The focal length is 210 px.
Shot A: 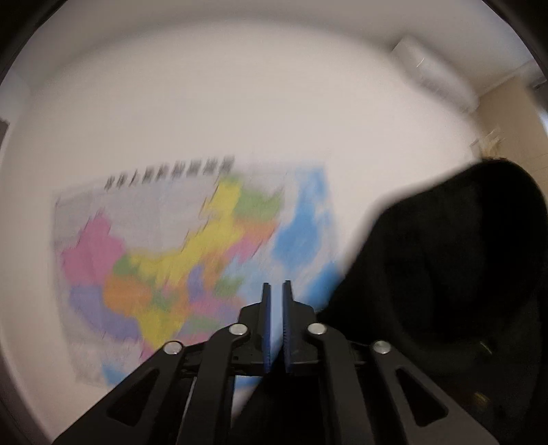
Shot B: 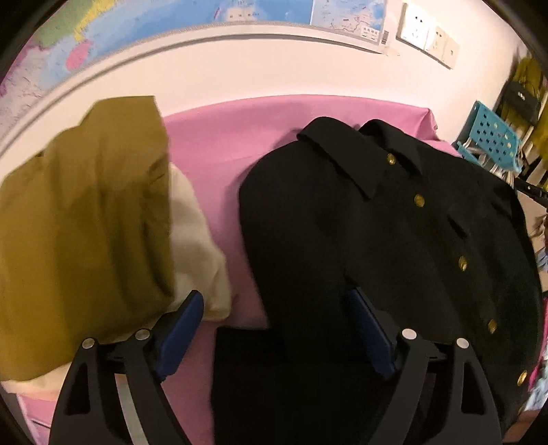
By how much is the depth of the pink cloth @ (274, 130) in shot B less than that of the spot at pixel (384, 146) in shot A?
39.8 centimeters
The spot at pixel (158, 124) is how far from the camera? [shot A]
53.2 centimeters
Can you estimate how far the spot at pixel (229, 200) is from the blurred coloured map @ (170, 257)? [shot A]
21.3 centimeters
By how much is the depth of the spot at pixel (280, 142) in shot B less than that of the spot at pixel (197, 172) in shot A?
26.0 centimeters
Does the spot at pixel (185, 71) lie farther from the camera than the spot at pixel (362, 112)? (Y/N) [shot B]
N
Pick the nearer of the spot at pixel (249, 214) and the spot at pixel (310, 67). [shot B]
The spot at pixel (249, 214)
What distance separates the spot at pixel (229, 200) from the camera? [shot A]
53.6 centimeters
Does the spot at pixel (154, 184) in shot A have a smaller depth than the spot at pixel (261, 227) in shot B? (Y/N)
N
